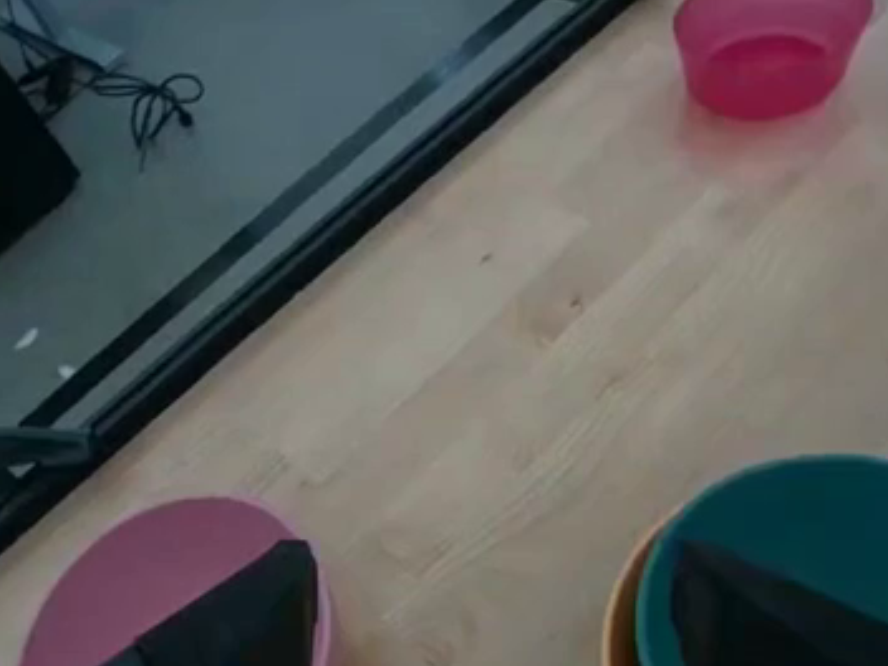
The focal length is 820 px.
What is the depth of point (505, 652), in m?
0.38
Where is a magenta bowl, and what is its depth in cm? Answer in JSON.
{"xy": [773, 39], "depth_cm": 53.8}
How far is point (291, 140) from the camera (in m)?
1.97
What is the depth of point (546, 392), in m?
0.46
